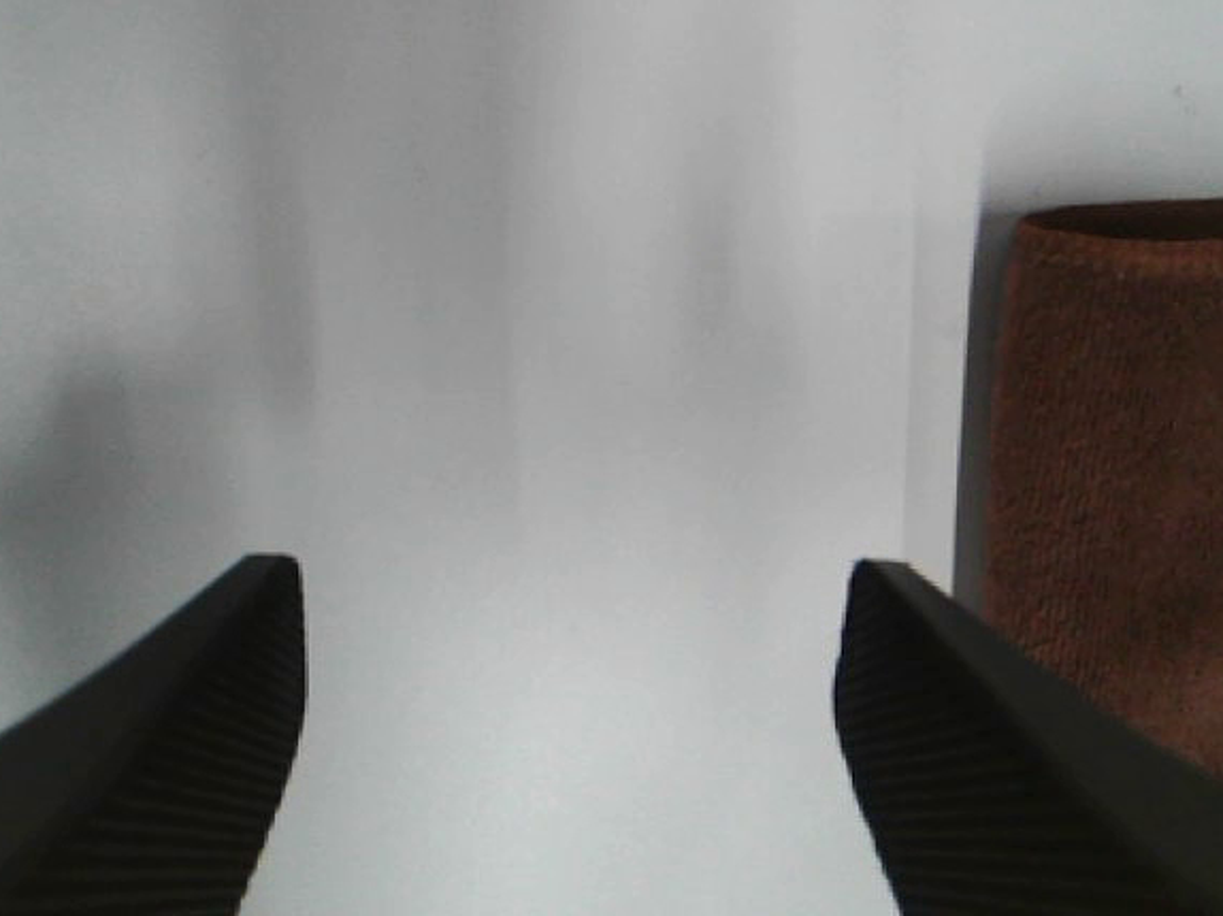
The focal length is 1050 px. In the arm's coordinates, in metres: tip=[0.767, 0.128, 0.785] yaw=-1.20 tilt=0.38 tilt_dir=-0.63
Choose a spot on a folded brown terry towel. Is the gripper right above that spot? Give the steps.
Folded brown terry towel: at (1123, 469)
Going straight down, the gripper lands at: (462, 495)
Error right in the image ≈ 0.123 m
Error up in the image ≈ 0.001 m
Image right, in the arm's axes = (cos(yaw), sin(yaw)) = (cos(-1.20), sin(-1.20)) = (0.362, -0.932)
Image up, in the arm's axes = (-sin(yaw), cos(yaw)) = (0.932, 0.362)
Move = error right × image right + error up × image up = 0.123 × (0.362, -0.932) + 0.001 × (0.932, 0.362) = (0.045, -0.114) m
Target = tip + move = (0.767, 0.128) + (0.045, -0.114) = (0.812, 0.014) m
Length of the move = √(0.045² + (-0.114)²) = 0.123 m
Lined up (within 0.02 m)? 0.123 ≥ 0.02, so no
